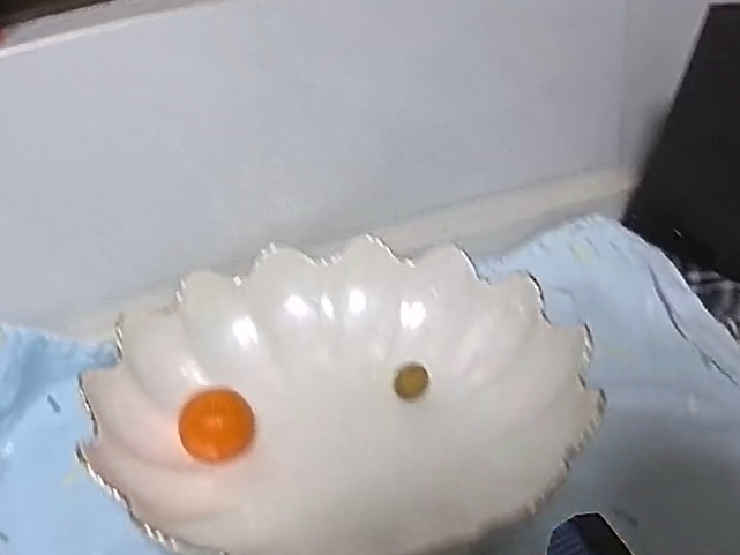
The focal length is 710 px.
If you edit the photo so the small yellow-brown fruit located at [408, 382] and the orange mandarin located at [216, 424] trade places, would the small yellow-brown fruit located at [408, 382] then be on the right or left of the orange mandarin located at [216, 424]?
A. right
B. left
B

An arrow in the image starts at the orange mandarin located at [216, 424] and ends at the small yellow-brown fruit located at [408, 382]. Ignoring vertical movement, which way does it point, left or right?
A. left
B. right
B

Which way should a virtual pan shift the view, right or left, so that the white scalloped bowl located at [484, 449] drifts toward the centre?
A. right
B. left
A

